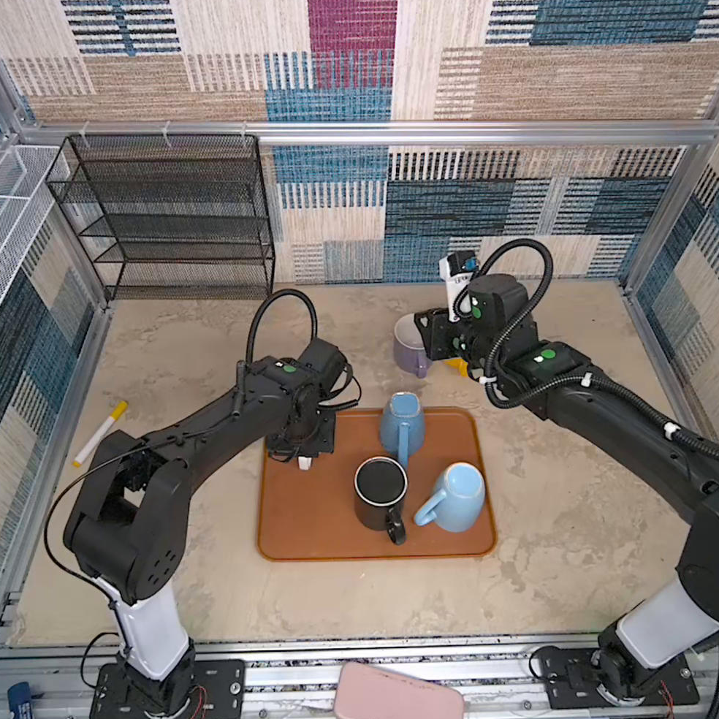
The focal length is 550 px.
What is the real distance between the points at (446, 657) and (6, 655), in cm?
64.2
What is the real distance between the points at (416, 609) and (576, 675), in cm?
22.7
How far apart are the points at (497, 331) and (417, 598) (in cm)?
44.4
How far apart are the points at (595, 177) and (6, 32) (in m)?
1.04
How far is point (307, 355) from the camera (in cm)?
74.8
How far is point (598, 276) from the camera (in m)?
1.27
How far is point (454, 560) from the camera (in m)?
0.86
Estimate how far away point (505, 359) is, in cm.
65.0
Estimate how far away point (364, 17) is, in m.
0.83
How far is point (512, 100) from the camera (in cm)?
94.8
